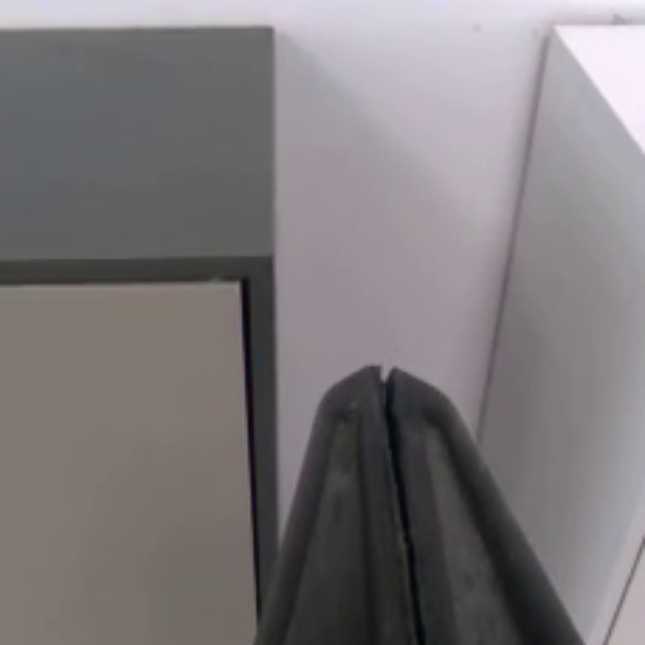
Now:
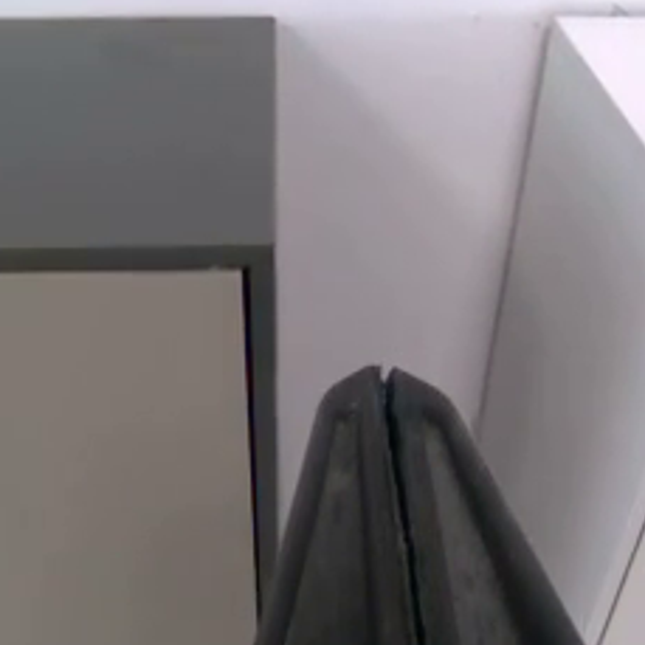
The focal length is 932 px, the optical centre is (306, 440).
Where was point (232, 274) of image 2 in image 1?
[231, 286]
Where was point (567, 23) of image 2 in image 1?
[566, 33]
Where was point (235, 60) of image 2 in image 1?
[232, 71]
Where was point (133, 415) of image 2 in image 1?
[133, 427]
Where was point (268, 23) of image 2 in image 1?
[266, 33]
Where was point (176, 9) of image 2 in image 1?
[174, 19]
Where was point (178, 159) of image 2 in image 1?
[177, 170]
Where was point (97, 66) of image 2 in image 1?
[95, 76]
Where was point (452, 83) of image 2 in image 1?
[451, 91]
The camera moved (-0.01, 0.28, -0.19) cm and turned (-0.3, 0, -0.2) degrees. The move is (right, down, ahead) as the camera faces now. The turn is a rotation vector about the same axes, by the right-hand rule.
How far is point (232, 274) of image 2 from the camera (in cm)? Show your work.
In image 1: (231, 286)
Lens distortion: small
With the camera's turn undone = (231, 286) rotated by (0.3, 0, 0.2) degrees = (231, 281)
Parallax in y = 281 − 274 = 7 px, too small to triangulate
Estimated depth ≈ 31.1 cm
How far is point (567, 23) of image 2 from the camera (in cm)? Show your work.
In image 1: (566, 33)
Lens distortion: small
With the camera's turn undone = (566, 33) rotated by (0.3, 0, 0.2) degrees = (568, 28)
Parallax in y = 28 − 23 = 5 px, too small to triangulate
Estimated depth ≈ 49.6 cm
